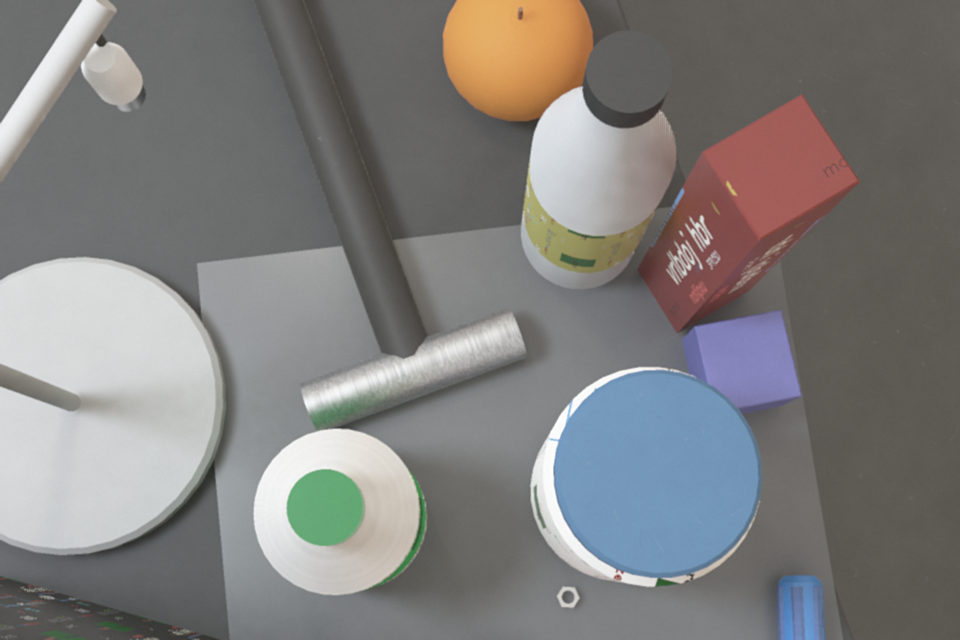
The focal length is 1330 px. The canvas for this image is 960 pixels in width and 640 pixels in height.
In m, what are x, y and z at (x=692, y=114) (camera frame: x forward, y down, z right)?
(1.612, -0.249, 0.258)

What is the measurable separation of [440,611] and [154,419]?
0.17m

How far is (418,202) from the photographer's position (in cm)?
69.0

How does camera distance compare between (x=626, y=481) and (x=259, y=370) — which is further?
(x=259, y=370)

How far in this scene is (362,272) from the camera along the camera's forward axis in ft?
2.16

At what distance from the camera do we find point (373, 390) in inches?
25.44

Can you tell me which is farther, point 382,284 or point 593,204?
point 382,284

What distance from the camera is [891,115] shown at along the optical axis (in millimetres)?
1612

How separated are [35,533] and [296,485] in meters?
0.19

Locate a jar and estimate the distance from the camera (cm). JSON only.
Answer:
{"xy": [647, 479], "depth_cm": 51.2}

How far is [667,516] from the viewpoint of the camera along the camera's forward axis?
0.51 metres

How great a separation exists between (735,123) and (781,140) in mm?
1156

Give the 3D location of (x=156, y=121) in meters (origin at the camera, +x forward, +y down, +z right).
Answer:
(0.698, -0.104, -0.170)

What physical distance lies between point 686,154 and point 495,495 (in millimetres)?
1012

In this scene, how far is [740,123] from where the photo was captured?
161.0cm

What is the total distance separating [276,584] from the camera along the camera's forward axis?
0.66 meters

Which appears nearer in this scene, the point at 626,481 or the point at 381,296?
the point at 626,481

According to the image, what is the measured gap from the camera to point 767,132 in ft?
1.59

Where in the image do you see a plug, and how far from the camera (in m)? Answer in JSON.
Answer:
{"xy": [114, 77], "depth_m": 0.433}
